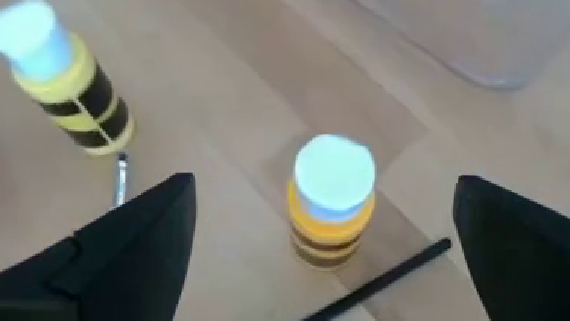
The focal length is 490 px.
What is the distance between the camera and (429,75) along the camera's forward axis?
0.948 feet

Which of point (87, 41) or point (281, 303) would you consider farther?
point (87, 41)

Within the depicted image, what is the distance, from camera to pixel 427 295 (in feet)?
0.80

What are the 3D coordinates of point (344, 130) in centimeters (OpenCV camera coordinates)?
(3.3, -1.8, 27.8)

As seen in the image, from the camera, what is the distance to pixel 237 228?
0.852 ft

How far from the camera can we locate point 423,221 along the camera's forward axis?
257 mm

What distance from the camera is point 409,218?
257 mm

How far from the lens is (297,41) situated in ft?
0.99

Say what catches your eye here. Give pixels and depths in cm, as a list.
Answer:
- bottle [332, 201]: 16.0 cm
- paintbrush [326, 318]: 23.8 cm

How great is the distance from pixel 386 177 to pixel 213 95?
11.0 cm

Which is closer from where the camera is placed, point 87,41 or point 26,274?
point 26,274

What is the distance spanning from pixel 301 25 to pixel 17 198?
0.628 ft

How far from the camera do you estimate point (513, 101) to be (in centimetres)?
28.0

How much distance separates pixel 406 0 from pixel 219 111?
0.14 metres

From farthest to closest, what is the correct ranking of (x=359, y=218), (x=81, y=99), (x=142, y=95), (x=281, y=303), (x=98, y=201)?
(x=142, y=95) > (x=98, y=201) > (x=281, y=303) > (x=81, y=99) > (x=359, y=218)

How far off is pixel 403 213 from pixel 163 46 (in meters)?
0.17

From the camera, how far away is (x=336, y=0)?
1.023ft

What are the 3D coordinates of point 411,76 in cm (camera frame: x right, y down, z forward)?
(7.5, -5.0, 28.9)
